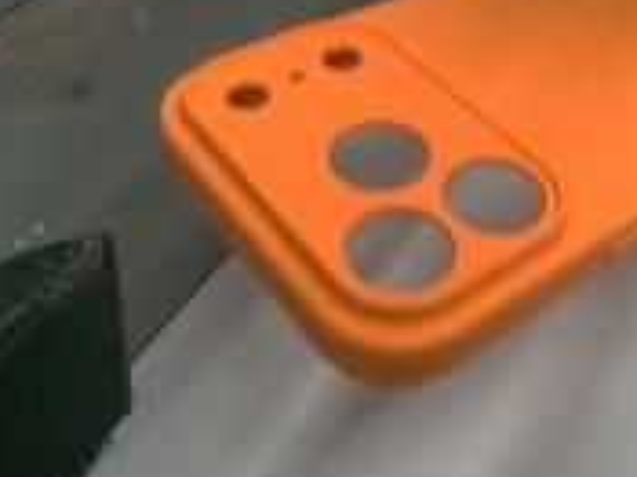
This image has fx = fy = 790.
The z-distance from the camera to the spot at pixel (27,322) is 7.6 cm.
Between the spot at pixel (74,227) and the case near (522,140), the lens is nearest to the case near (522,140).
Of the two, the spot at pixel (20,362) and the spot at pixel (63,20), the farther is the spot at pixel (63,20).
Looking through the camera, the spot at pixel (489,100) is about 14.6 cm away.
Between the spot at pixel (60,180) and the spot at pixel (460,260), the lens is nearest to the spot at pixel (460,260).
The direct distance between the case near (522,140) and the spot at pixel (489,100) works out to 1.2 cm.
